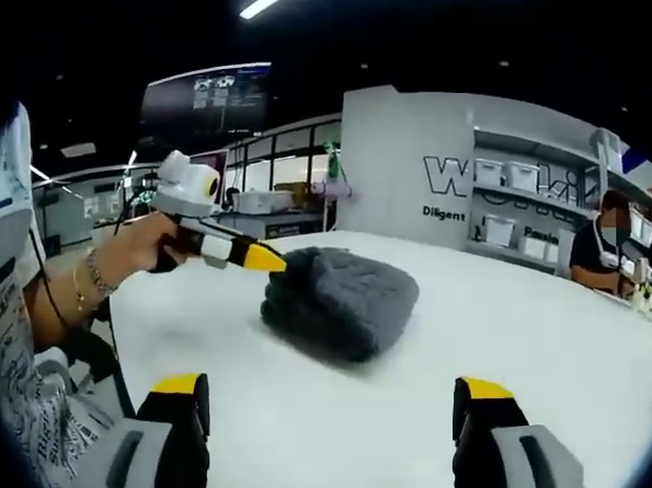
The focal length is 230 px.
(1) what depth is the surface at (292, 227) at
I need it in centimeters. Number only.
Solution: 265.3
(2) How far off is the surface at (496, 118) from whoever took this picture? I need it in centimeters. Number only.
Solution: 189.1
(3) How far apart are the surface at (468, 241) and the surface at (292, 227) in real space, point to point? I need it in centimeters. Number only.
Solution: 188.4
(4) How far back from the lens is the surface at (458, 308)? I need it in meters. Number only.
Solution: 0.380
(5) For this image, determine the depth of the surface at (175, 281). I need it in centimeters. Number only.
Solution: 43.3
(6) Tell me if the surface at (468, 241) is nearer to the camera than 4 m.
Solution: Yes.
